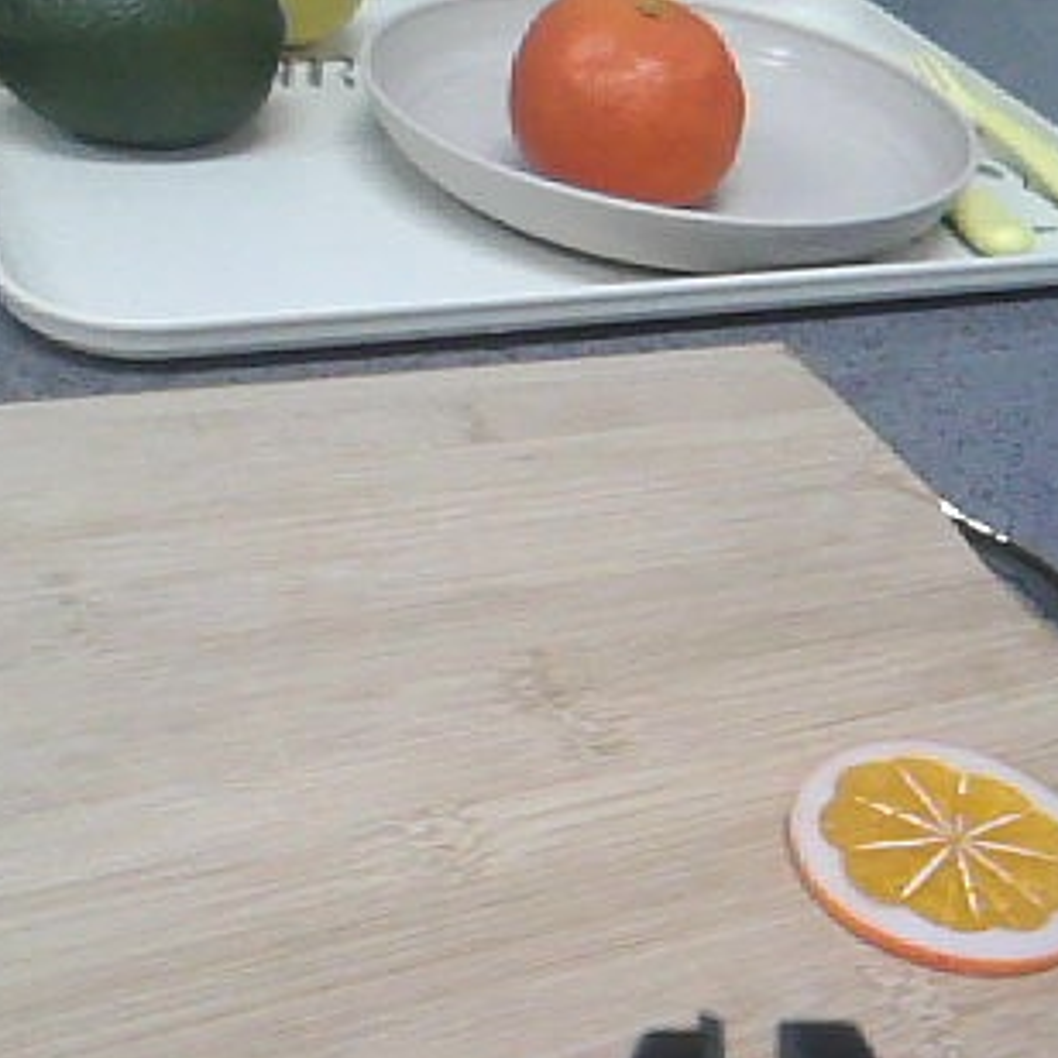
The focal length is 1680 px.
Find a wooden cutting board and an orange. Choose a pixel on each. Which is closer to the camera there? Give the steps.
Wooden cutting board: pixel (207, 812), depth ~ 28.3 cm
Orange: pixel (626, 97), depth ~ 48.3 cm
Depths: 28.3 < 48.3
Answer: wooden cutting board
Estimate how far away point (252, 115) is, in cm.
51.4
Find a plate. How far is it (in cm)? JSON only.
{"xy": [857, 152], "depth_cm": 59.9}
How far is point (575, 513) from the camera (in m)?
0.372
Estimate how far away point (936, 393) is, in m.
0.481
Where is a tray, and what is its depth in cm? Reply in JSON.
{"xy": [283, 238], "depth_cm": 47.9}
